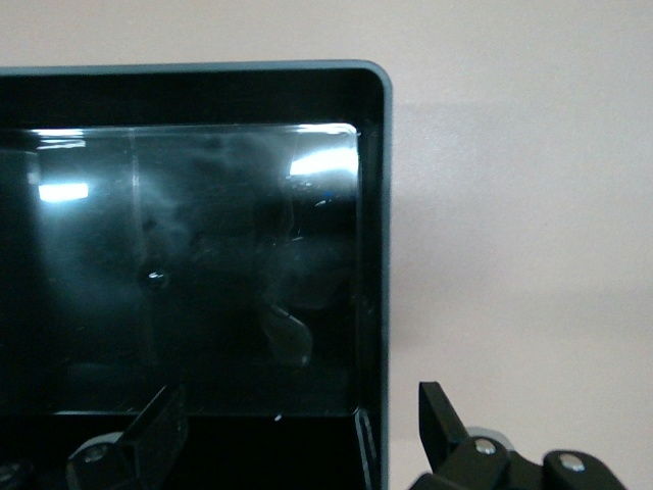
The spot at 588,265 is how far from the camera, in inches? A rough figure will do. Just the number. 11
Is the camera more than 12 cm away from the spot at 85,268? Yep.
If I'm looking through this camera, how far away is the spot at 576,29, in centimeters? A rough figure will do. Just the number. 27
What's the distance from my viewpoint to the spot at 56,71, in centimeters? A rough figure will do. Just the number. 17
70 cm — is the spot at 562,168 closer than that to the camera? Yep.
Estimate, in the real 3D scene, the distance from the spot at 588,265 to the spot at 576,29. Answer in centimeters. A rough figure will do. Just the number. 16
